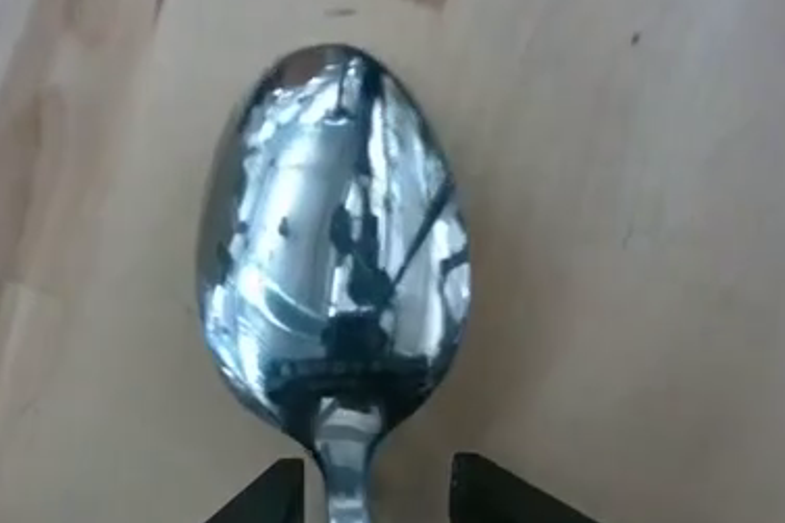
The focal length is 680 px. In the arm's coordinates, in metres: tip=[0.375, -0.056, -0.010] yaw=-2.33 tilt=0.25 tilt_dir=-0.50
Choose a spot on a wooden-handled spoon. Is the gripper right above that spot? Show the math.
Wooden-handled spoon: at (338, 380)
Spot straight below the gripper: (380, 482)
Error right in the image ≈ -0.006 m
Error up in the image ≈ 0.018 m
Image right, in the arm's axes = (cos(yaw), sin(yaw)) = (cos(-2.33), sin(-2.33)) = (-0.688, -0.725)
Image up, in the arm's axes = (-sin(yaw), cos(yaw)) = (0.725, -0.688)
Move = error right × image right + error up × image up = -0.006 × (-0.688, -0.725) + 0.018 × (0.725, -0.688) = (0.017, -0.008) m
Goal = tip + move = (0.375, -0.056) + (0.017, -0.008) = (0.392, -0.064) m
Length of the move = √(0.017² + (-0.008)²) = 0.019 m
Lined up (within 0.02 m)? 0.019 < 0.02, so yes
